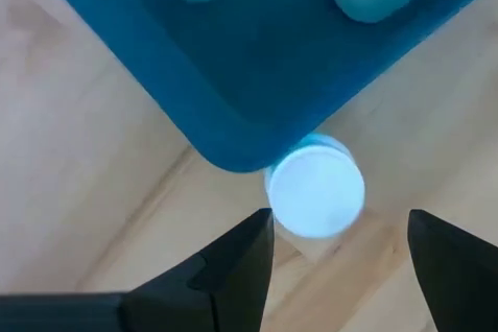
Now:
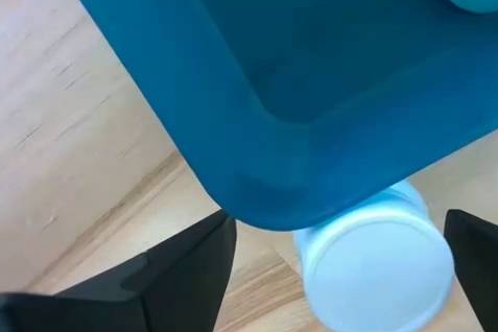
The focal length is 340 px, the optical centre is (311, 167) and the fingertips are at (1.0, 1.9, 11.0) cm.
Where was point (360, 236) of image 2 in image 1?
[299, 165]
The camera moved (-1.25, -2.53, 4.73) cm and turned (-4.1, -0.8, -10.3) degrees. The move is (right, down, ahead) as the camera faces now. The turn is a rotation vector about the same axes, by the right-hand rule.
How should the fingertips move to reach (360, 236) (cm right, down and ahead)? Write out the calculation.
In image 1: (299, 165)
Lens distortion: small
With the camera's turn undone = (299, 165) rotated by (4.1, 0.8, 10.3) degrees = (306, 139)
Disparity in y = 139 - 236 = -97 px
Pixels from centre = 139 - 167 = -28 px
Depth = (focal length * move down - pixels from centre * move ahead) / disparity = (340 * (-2.53) - (-28) * 4.73) / (-97) = (-860.2 - (-132.44)) / (-97) = -727.76 / (-97) = 7.5 cm
Right of the camera = (x - centre x) * depth / focal length = (360 - 311) * 7.5 / 340 = 1.1 cm
Down from the camera = (y - centre y) * depth / focal length = (236 - 167) * 7.5 / 340 = 1.5 cm
Offset = (right, down, depth) - fingertips = (1.1, 1.5, 7.5) - (1.0, 1.9, 11.0) = (0.1, -0.4, -3.5) cm
Would the fingertips close on that exact spot? maybe
